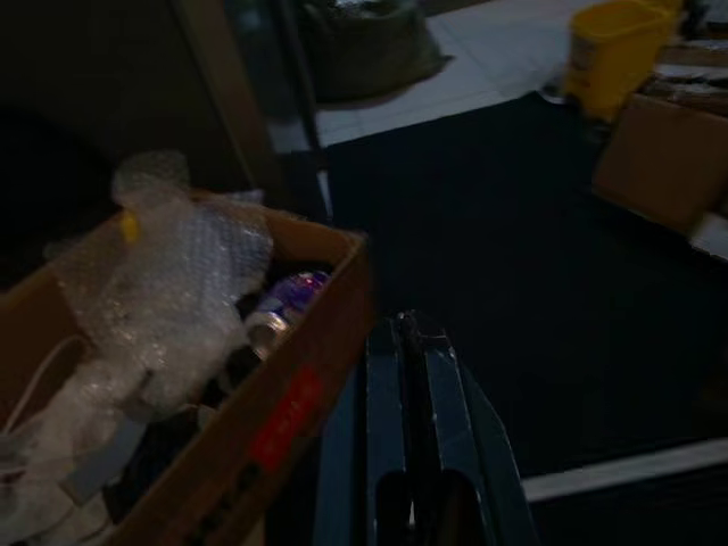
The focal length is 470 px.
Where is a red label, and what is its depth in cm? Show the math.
Location: (271, 444)
Opposite edges: (259, 462), (317, 375)
Size in pixels = √((317 - 259)² + (462 - 375)²) = 105 px
Real size ≈ 9.0 cm
Distance from the camera = focal length × real size / size in pixels = 470 × 9.0 / 105 = 40.3 cm
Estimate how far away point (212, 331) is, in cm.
41.8
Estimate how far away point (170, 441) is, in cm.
43.0
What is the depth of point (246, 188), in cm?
72.4
